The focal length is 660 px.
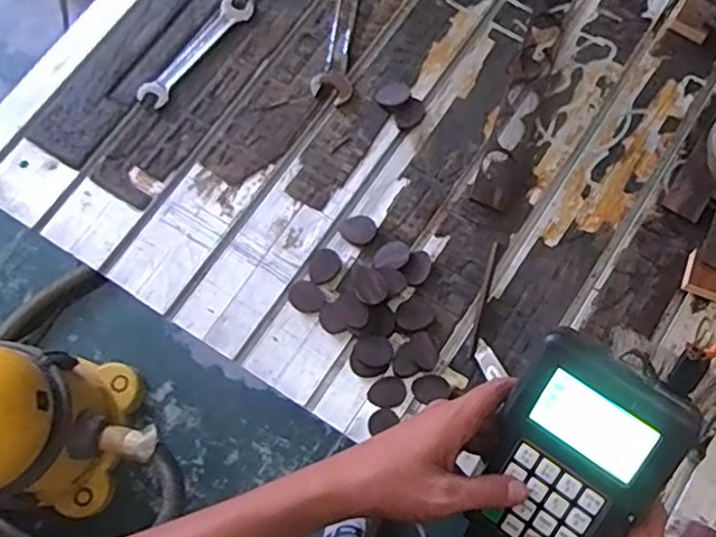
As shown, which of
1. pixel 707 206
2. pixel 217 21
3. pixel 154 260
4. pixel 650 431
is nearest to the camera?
pixel 650 431

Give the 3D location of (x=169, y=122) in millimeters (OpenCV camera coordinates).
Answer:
(-231, -183, 896)

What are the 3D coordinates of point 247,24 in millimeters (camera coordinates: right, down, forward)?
(-140, -321, 926)

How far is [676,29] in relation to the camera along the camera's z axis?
84.9cm

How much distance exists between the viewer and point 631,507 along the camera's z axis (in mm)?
368

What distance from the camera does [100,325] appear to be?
5.405 feet

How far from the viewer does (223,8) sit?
36.72 inches

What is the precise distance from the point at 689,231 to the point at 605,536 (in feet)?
1.62

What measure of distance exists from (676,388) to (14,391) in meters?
1.19

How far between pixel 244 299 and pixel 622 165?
49.4 cm

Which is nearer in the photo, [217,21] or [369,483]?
[369,483]

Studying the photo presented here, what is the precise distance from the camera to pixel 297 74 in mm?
897

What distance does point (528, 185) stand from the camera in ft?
2.64

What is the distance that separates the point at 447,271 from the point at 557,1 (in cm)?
40.8

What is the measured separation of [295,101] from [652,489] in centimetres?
67.3

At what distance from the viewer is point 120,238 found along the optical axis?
862 millimetres

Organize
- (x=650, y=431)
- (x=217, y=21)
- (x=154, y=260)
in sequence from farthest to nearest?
1. (x=217, y=21)
2. (x=154, y=260)
3. (x=650, y=431)

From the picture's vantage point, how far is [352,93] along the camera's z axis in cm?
87.3

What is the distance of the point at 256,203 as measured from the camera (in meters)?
0.85

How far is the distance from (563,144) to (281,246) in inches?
14.72

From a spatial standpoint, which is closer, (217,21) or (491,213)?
(491,213)

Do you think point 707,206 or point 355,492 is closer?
point 355,492

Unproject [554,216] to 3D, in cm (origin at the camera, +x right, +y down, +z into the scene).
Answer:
(24.3, -6.4, 79.1)
